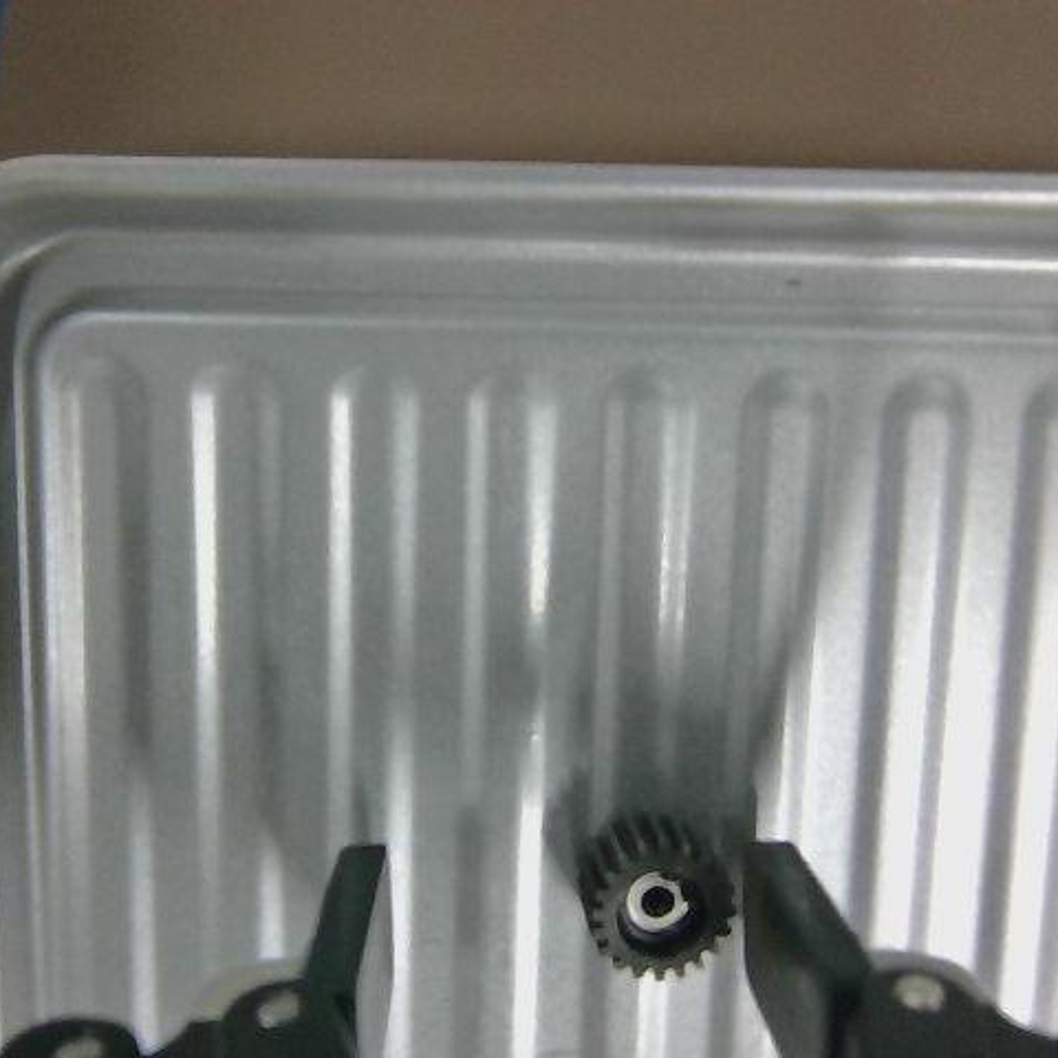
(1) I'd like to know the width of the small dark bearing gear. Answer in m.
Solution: 0.022 meters wide.
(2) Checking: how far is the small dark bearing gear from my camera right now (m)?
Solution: Estimated at 0.148 meters.
